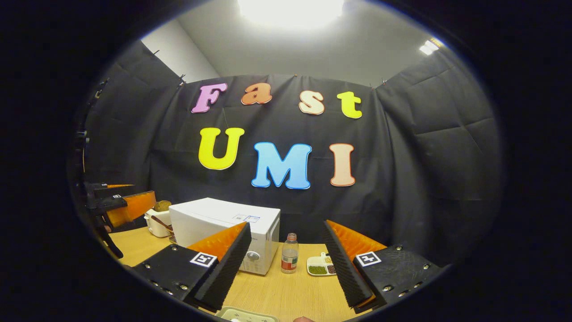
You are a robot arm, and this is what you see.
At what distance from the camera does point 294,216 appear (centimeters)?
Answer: Point 294,216 lies at roughly 80.7 cm from the camera.
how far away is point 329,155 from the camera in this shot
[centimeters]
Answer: In camera coordinates, point 329,155 has a depth of 84.6 cm.
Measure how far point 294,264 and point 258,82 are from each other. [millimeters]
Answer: The segment joining point 294,264 and point 258,82 has a length of 1303 mm.
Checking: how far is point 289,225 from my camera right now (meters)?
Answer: Measured from the camera, point 289,225 is 0.800 m away.
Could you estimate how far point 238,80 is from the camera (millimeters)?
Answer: Measured from the camera, point 238,80 is 980 mm away.
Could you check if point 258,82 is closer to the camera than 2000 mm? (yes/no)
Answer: Yes.
